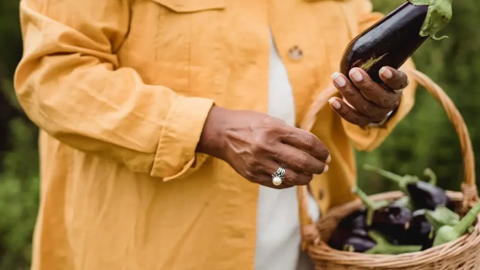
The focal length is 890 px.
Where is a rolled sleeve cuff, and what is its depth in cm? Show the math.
Pixel: (181, 138)
Opposite edges: (166, 180), (195, 98)
Apparent size = sqrt((195 - 166)**2 + (180 - 98)**2) = 87 px
True size ~ 12.5 cm
Distance = focal length * true size / apparent size = 890 * 12.5 / 87 = 127.9 cm
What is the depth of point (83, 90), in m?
1.277
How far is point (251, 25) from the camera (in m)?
1.347
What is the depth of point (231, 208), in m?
1.353
